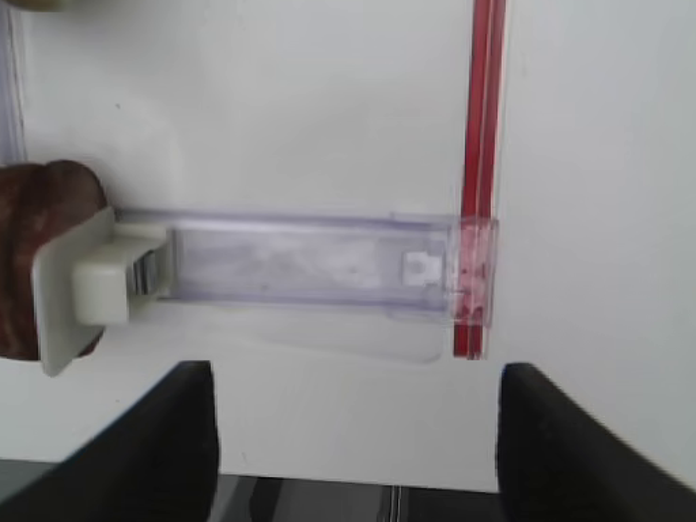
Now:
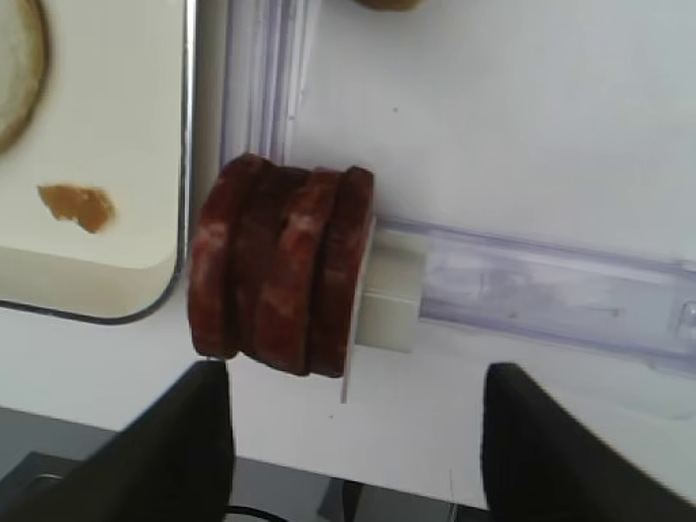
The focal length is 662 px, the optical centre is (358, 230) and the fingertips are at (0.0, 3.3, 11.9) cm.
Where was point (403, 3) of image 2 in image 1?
out of view
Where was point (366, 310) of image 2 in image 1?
[74, 289]
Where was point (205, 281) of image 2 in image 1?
out of view
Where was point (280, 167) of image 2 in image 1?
out of view
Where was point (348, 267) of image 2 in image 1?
[32, 247]
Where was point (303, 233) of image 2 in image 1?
out of view
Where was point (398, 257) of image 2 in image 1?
[125, 242]
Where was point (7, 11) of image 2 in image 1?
out of view
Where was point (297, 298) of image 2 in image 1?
out of view
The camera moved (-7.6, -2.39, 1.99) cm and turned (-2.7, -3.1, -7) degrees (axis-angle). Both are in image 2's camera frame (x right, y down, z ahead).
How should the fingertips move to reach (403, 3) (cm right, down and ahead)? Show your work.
Same point in image 1: out of view, so can't triangulate
Depth: about 15.6 cm
Right of the camera = (x - centre x) * depth / focal length = (403 - 358) * 15.6 / 662 = 1.1 cm
Down from the camera = (y - centre y) * depth / focal length = (3 - 230) * 15.6 / 662 = -5.3 cm
From the fingertips = (right, down, depth) - fingertips = (1.1, -5.3, 15.6) - (0.0, 3.3, 11.9) = (1.1, -8.6, 3.7) cm
Would closing now pinch that exact spot? no
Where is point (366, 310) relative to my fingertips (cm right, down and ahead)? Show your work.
Same point in image 1: (74, 289)
Lens distortion: small
With the camera's turn undone = (74, 289) rotated by (2.7, 3.1, 7) degrees = (113, 225)
Disparity in x = 113 - 366 = -253 px
Pixels from centre = 113 - 358 = -245 px
Depth = (focal length * move right - pixels from centre * move ahead) / disparity = (662 * (-7.6) - (-245) * 1.99) / (-253) = (-5031.2 - (-487.55)) / (-253) = -4543.65 / (-253) = 18.0 cm
Right of the camera = (x - centre x) * depth / focal length = (366 - 358) * 18.0 / 662 = 0.2 cm
Down from the camera = (y - centre y) * depth / focal length = (310 - 230) * 18.0 / 662 = 2.2 cm
From the fingertips = (right, down, depth) - fingertips = (0.2, 2.2, 18.0) - (0.0, 3.3, 11.9) = (0.2, -1.1, 6.1) cm
Would closing now pinch that exact spot? no
